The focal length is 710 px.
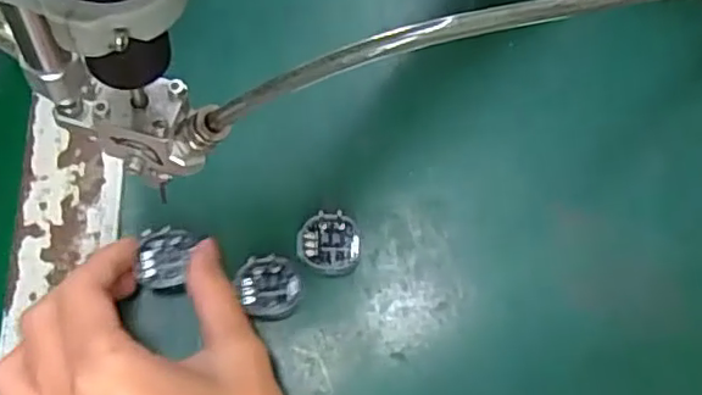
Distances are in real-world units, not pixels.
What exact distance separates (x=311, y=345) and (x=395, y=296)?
0.043m

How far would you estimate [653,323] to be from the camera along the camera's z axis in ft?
1.037

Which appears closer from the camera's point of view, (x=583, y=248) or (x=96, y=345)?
(x=96, y=345)

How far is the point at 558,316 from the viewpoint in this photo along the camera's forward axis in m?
0.318

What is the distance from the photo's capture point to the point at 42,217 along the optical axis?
1.099 ft

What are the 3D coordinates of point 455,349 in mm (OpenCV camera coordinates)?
(46, 67, 315)

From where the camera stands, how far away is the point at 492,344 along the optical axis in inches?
12.41

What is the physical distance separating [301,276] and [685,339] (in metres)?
0.171

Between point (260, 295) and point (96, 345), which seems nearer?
point (96, 345)

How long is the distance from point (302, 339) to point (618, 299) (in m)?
0.143

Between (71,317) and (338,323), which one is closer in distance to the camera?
(71,317)

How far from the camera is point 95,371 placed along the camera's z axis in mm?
241

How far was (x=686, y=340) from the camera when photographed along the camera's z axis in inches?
12.28

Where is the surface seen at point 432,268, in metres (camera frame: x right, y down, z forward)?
(0.037, 0.032, 0.324)

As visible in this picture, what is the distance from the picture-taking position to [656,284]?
1.054 ft

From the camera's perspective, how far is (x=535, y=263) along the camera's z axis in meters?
0.326

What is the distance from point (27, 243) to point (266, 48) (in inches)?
5.86

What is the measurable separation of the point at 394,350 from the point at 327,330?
31mm

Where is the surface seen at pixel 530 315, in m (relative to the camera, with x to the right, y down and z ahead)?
(0.080, 0.053, 0.319)

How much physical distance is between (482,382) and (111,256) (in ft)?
0.548

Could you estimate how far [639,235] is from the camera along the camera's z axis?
0.329 meters
